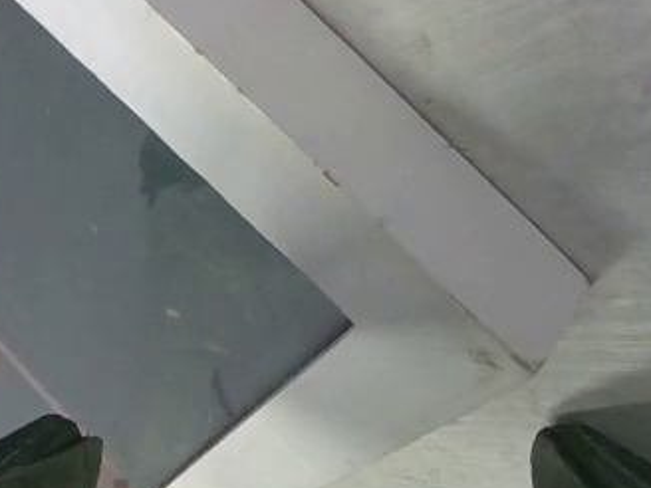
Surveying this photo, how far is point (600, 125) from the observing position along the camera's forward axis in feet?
0.359

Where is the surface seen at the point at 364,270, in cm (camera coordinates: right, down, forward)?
(0.5, 0.4, 12.1)

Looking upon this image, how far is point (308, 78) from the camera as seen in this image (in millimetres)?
119

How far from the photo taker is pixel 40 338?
9.40 inches

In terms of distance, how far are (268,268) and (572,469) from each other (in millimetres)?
60

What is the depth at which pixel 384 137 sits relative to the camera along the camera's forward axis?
119mm

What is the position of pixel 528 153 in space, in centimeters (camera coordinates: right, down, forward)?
(2.8, -1.2, 11.8)

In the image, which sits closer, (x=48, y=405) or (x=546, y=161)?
(x=546, y=161)

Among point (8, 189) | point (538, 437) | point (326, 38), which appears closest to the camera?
point (326, 38)

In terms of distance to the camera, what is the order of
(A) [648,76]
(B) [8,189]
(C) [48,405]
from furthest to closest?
(C) [48,405]
(B) [8,189]
(A) [648,76]

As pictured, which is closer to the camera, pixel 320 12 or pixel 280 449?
pixel 320 12

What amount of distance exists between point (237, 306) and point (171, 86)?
2.12 inches

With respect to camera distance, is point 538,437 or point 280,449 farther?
point 280,449

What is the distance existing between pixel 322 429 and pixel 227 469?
0.154 feet

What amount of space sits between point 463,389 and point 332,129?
0.042 m

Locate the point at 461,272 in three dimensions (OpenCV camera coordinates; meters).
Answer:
(0.018, 0.004, 0.115)

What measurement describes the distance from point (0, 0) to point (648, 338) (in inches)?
4.78

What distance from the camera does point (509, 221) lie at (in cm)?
12.1

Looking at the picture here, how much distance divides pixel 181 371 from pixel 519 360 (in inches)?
3.93

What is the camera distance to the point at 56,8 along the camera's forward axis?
12.6 cm

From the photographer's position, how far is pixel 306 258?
12.7cm

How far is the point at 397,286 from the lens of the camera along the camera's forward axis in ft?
0.390

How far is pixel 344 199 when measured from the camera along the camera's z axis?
115 mm
